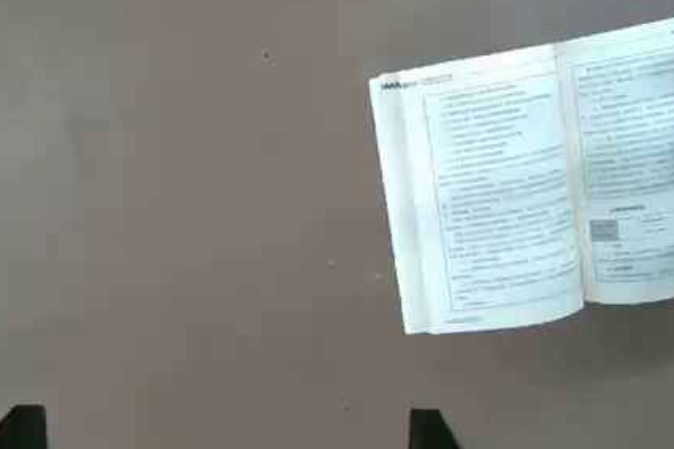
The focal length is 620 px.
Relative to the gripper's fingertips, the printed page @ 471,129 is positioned eighteen centimetres right, eight centimetres up and thirty-seven centimetres forward.
